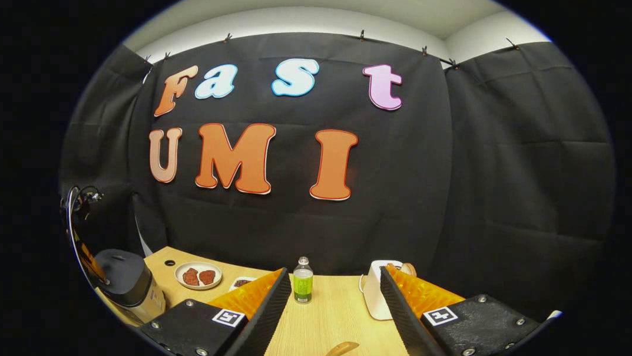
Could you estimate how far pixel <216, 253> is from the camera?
75.1 cm or so.

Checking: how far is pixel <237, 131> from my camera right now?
The depth is 72.7 cm.

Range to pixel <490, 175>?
Its depth is about 54.0 cm.

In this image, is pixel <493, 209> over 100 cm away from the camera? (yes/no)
No

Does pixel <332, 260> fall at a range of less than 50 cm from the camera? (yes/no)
No

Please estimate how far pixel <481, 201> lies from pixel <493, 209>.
Roughly 7.6 cm.

